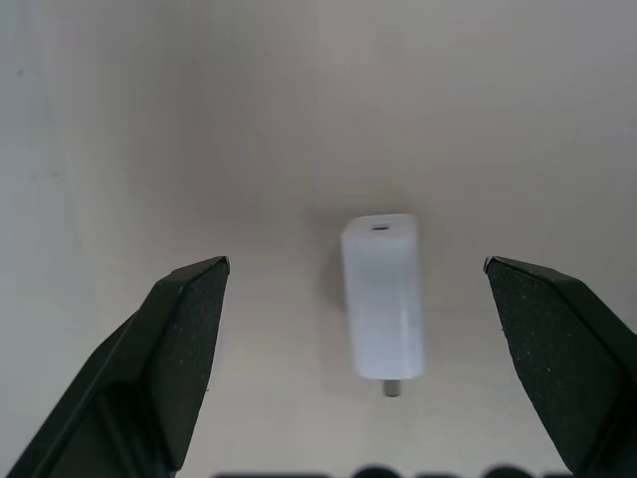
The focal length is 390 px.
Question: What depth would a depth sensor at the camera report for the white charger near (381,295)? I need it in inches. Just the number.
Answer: 4.6

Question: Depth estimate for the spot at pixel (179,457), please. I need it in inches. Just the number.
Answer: 2.8

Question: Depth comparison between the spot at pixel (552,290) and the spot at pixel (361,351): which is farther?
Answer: spot at pixel (361,351)

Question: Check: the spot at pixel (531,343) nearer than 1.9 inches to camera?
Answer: no

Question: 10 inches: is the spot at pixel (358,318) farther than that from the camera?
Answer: no

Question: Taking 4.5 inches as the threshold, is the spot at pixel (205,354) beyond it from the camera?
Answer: no

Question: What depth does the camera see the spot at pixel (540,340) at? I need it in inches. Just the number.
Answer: 3.1

